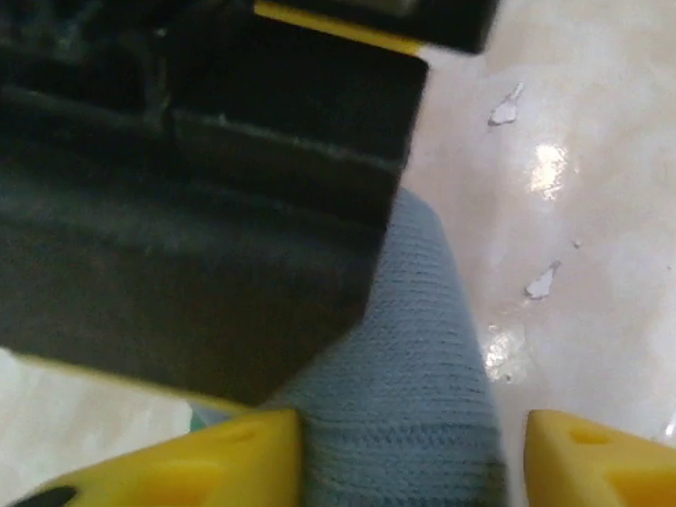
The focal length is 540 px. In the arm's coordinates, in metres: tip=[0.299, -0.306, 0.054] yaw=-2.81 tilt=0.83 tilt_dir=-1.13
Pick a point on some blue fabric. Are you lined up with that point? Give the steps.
Blue fabric: at (406, 463)
Going straight down, the gripper lands at: (414, 435)
Gap right in the image ≈ 0.000 m
Gap up in the image ≈ -0.004 m
Image right, in the arm's axes = (cos(yaw), sin(yaw)) = (cos(-2.81), sin(-2.81)) = (-0.946, -0.326)
Image up, in the arm's axes = (-sin(yaw), cos(yaw)) = (0.326, -0.946)
Move = gap right * image right + gap up * image up = 0.000 * (-0.946, -0.326) + (-0.004) * (0.326, -0.946) = (-0.001, 0.004) m
Goal = tip + move = (0.299, -0.306) + (-0.001, 0.004) = (0.298, -0.302) m
Length of the move = sqrt((-0.001)^2 + 0.004^2) = 0.004 m
Lined up (within 0.02 m)? 0.004 < 0.02, so yes
